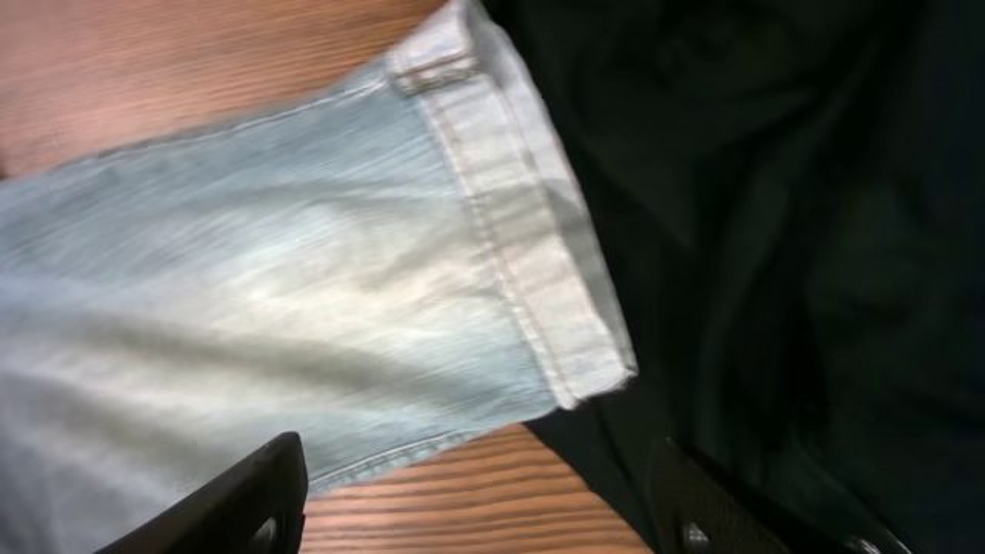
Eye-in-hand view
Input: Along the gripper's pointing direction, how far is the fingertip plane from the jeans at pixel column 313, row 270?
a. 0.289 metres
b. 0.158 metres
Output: b
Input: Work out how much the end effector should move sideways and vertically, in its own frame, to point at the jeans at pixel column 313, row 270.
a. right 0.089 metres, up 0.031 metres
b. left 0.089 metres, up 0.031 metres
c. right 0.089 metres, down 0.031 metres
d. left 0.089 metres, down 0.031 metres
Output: d
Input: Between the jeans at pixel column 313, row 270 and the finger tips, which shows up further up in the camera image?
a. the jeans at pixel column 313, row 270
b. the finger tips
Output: a
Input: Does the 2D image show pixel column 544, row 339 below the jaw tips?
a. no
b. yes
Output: a
